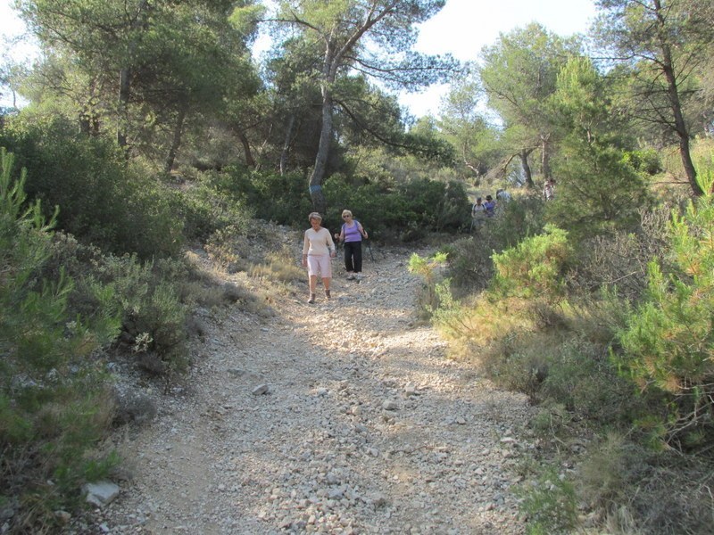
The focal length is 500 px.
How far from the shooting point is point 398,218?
14594mm

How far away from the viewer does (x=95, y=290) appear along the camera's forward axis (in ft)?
13.3

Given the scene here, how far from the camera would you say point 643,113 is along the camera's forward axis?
11797 mm

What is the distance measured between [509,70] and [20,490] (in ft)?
90.6

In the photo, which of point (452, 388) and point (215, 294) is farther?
point (215, 294)

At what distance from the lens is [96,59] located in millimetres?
12453

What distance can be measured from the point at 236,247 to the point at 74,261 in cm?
497

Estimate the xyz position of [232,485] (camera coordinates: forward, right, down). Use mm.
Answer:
(3594, -886, 1553)

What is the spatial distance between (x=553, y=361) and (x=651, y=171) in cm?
602

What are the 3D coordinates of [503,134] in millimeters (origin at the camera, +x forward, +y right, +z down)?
(27234, 7921, -7198)

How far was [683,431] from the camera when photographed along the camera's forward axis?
11.3 feet

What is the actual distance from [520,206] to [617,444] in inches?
287

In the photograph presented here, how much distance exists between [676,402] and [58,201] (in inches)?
293

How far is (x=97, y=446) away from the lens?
11.4 ft

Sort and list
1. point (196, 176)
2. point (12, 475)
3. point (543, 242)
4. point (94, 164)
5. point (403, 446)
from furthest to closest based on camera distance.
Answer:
point (196, 176) → point (94, 164) → point (543, 242) → point (403, 446) → point (12, 475)

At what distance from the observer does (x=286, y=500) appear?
11.2ft

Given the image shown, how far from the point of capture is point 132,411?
408 cm

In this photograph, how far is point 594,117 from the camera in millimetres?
6922

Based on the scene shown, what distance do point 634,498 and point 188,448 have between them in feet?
10.3

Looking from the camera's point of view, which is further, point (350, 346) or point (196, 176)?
point (196, 176)

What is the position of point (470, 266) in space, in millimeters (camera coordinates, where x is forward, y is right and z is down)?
(8562, 1930, -23)

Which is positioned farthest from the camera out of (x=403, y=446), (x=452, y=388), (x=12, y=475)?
(x=452, y=388)

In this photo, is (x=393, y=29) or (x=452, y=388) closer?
(x=452, y=388)
